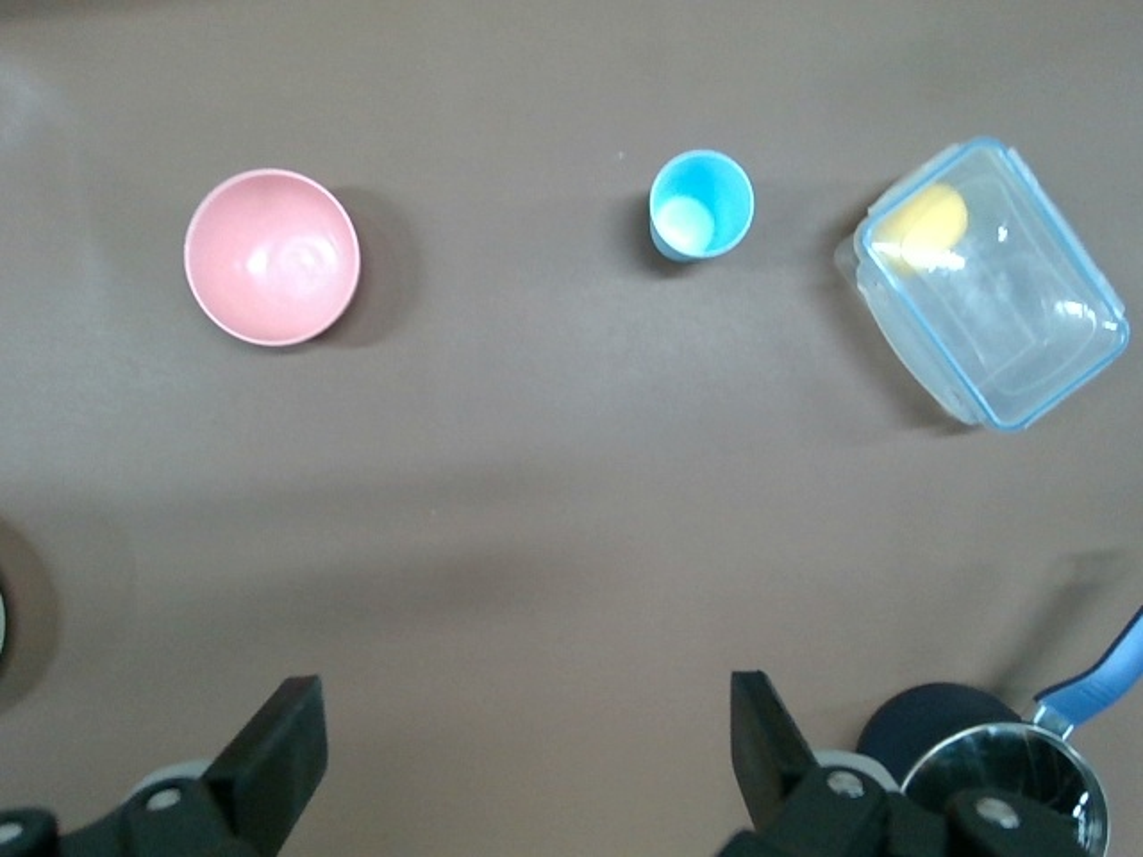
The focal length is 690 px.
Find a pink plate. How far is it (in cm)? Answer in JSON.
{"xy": [272, 254], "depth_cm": 58.1}
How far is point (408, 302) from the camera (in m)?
0.60
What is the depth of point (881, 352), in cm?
60.7
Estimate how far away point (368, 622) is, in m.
0.61
